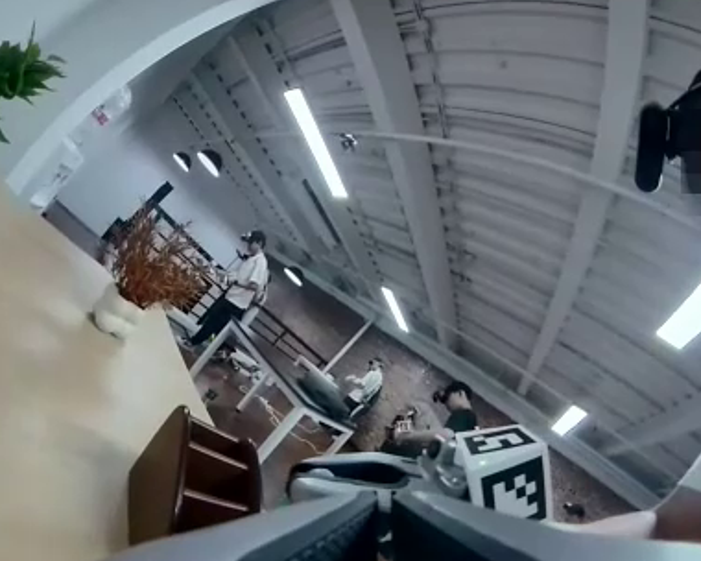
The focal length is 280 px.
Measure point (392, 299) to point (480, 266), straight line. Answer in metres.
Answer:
Around 1.59 meters.
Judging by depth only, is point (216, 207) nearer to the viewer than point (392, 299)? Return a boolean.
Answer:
False
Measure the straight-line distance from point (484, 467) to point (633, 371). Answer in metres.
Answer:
Around 3.38 meters.
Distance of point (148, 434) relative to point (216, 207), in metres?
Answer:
Around 5.75 meters.
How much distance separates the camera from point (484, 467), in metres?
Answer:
Around 0.14 meters.
